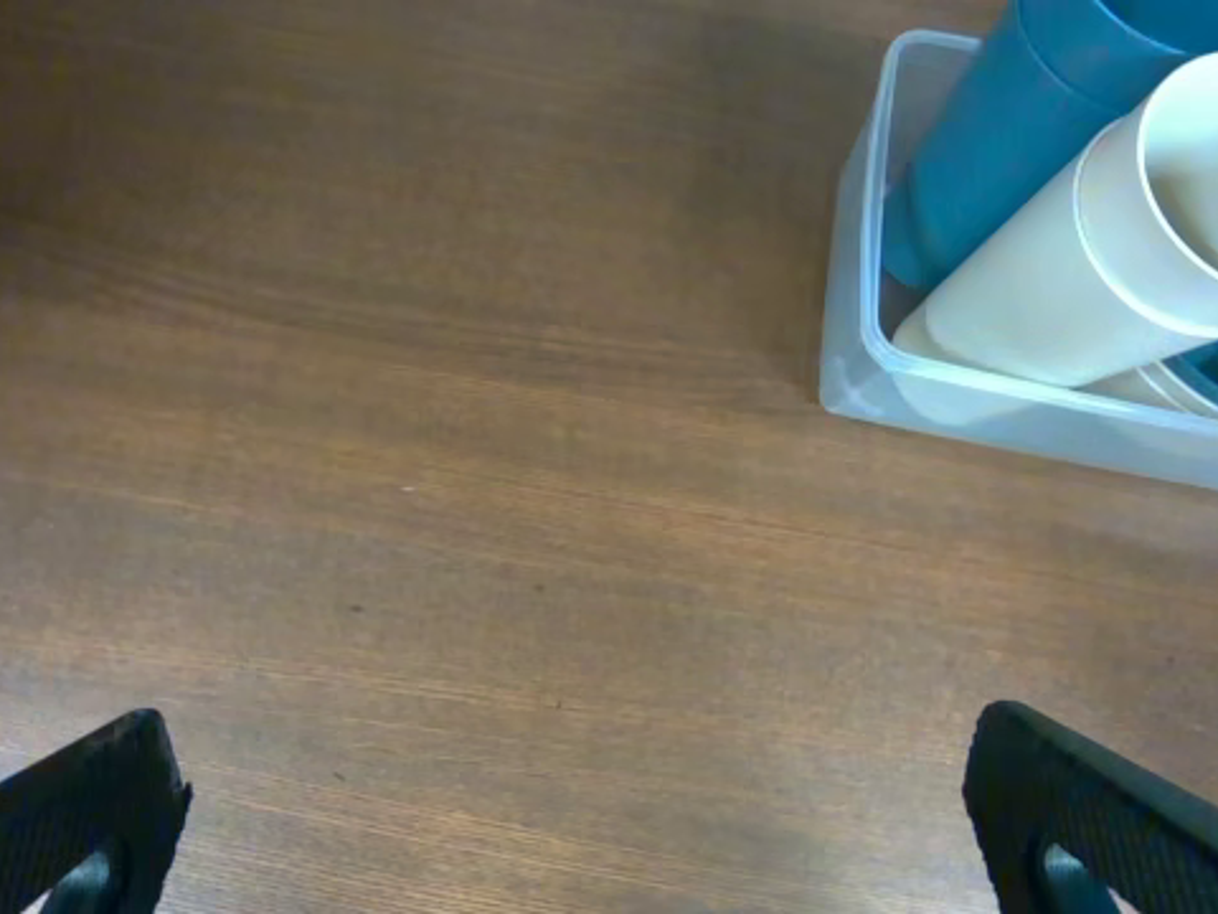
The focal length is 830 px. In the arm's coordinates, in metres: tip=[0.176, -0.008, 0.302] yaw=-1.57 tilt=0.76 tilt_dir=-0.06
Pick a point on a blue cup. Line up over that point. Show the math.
Blue cup: at (1074, 59)
Going straight down, the gripper lands at: (536, 724)
Error right in the picture ≈ 0.188 m
Error up in the picture ≈ 0.237 m
Picture right, in the arm's axes = (cos(yaw), sin(yaw)) = (cos(-1.57), sin(-1.57)) = (0.001, -1.000)
Picture up, in the arm's axes = (-sin(yaw), cos(yaw)) = (1.000, 0.001)
Move = error right × picture right + error up × picture up = 0.188 × (0.001, -1.000) + 0.237 × (1.000, 0.001) = (0.237, -0.188) m
Goal = tip + move = (0.176, -0.008) + (0.237, -0.188) = (0.413, -0.196) m
Length of the move = √(0.237² + (-0.188)²) = 0.303 m
Lined up already (within 0.02 m)? 0.303 ≥ 0.02, so no
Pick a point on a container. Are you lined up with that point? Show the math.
Container: at (881, 384)
Going straight down, the gripper lands at: (536, 724)
Error right in the picture ≈ 0.158 m
Error up in the picture ≈ 0.157 m
Picture right, in the arm's axes = (cos(yaw), sin(yaw)) = (cos(-1.57), sin(-1.57)) = (0.001, -1.000)
Picture up, in the arm's axes = (-sin(yaw), cos(yaw)) = (1.000, 0.001)
Move = error right × picture right + error up × picture up = 0.158 × (0.001, -1.000) + 0.157 × (1.000, 0.001) = (0.157, -0.158) m
Goal = tip + move = (0.176, -0.008) + (0.157, -0.158) = (0.333, -0.166) m
Length of the move = √(0.157² + (-0.158)²) = 0.223 m
Lined up (within 0.02 m)? 0.223 ≥ 0.02, so no
